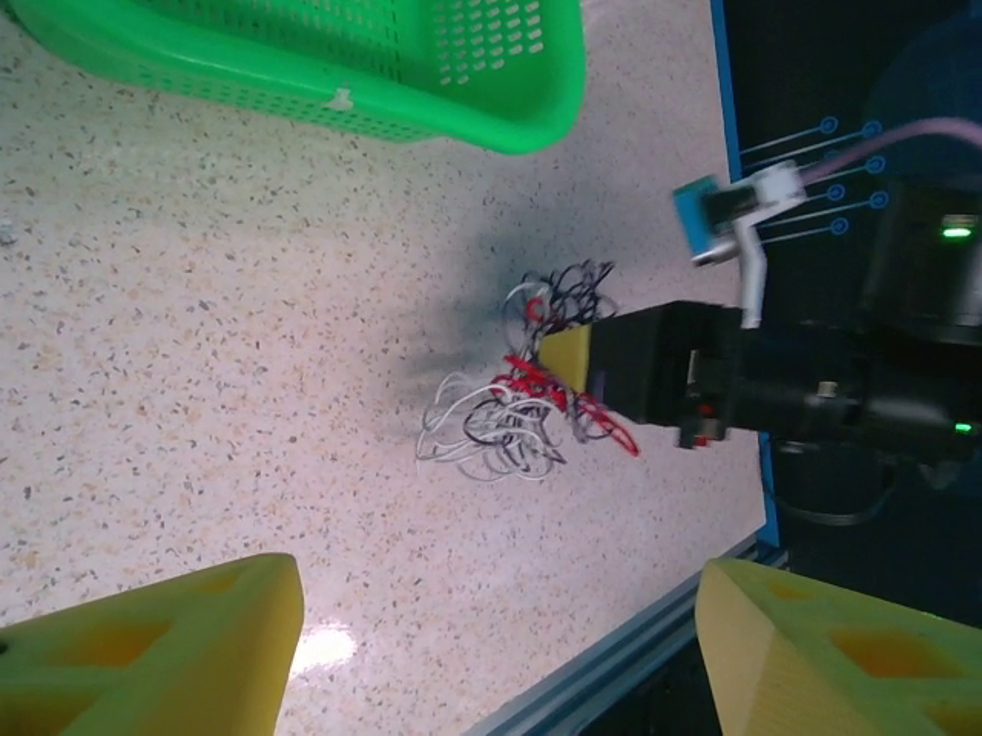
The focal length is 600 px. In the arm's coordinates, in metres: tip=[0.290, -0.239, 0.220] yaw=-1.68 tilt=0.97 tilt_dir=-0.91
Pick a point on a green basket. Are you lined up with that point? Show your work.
Green basket: at (485, 72)
Spot straight below the gripper: (127, 502)
Error right in the picture ≈ 0.142 m
Error up in the picture ≈ 0.229 m
Picture right, in the arm's axes = (cos(yaw), sin(yaw)) = (cos(-1.68), sin(-1.68)) = (-0.109, -0.994)
Picture up, in the arm's axes = (-sin(yaw), cos(yaw)) = (0.994, -0.109)
Move = error right · picture right + error up · picture up = 0.142 · (-0.109, -0.994) + 0.229 · (0.994, -0.109) = (0.212, -0.166) m
Goal = tip + move = (0.290, -0.239) + (0.212, -0.166) = (0.502, -0.405) m
Distance to move = √(0.212² + (-0.166)²) = 0.269 m
Lined up (within 0.02 m)? 0.269 ≥ 0.02, so no
